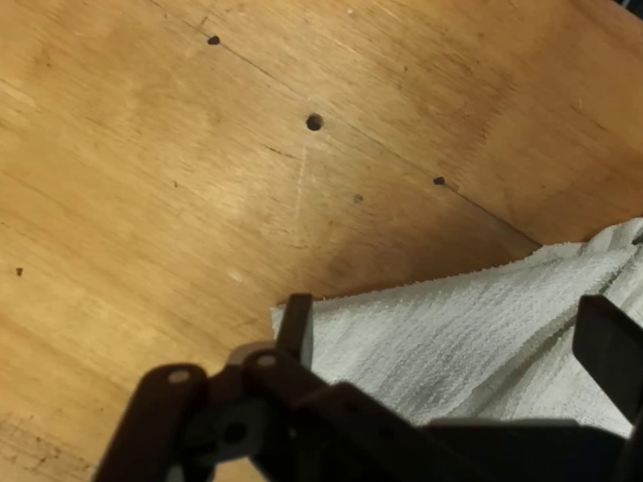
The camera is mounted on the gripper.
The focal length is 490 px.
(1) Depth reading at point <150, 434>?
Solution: Depth: 0.092 m.
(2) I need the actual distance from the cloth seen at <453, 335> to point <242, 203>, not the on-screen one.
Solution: ~0.135 m
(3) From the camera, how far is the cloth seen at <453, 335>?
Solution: Maybe 0.251 m.
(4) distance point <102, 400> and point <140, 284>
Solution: Close to 0.067 m.
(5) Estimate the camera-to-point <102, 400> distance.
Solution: Roughly 0.277 m.
